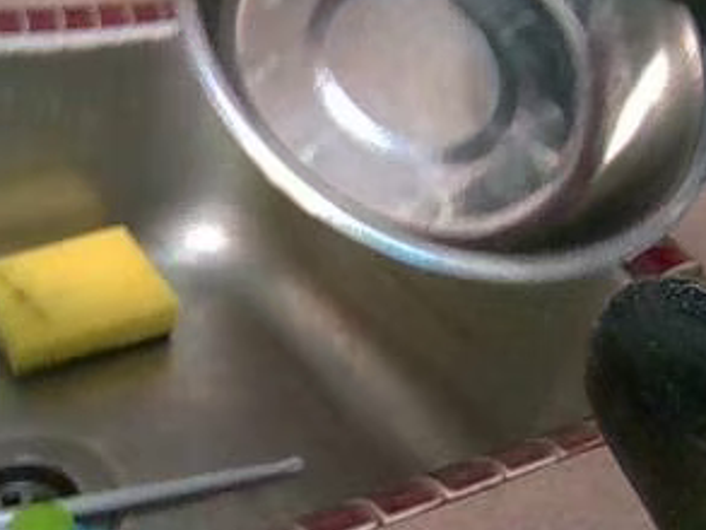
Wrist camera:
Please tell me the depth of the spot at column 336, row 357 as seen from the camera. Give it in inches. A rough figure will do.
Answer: 21 inches
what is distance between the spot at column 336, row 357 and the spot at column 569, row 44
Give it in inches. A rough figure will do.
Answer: 11 inches
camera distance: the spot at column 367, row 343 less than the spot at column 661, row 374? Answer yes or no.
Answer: no
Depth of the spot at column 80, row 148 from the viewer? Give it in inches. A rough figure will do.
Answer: 20 inches
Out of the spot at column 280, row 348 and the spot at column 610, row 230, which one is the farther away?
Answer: the spot at column 280, row 348
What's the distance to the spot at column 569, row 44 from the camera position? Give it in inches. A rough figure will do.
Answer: 11 inches
